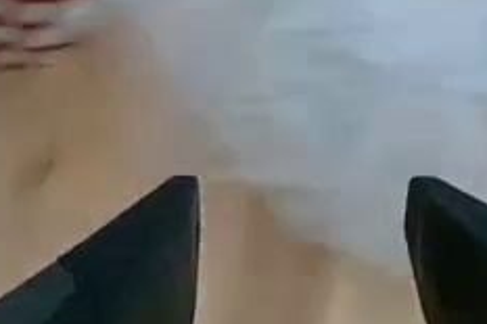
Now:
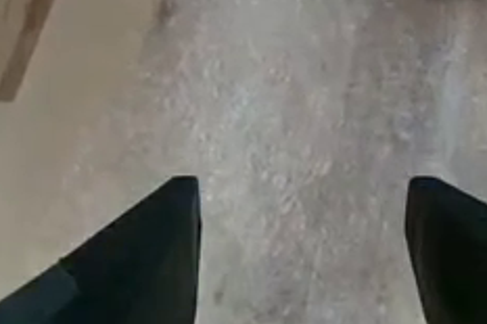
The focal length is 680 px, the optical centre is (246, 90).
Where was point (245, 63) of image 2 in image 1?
hidden
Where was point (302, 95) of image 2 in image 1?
hidden
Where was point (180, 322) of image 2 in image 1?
on the gripper
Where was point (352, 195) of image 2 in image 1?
out of view
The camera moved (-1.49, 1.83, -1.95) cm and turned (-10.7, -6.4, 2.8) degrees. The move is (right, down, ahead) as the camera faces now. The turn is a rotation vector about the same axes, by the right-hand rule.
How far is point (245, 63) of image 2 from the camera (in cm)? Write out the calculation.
Same point in image 1: hidden, so can't triangulate
Depth ≈ 27.2 cm
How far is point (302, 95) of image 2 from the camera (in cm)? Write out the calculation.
Same point in image 1: hidden, so can't triangulate
Depth ≈ 26.5 cm
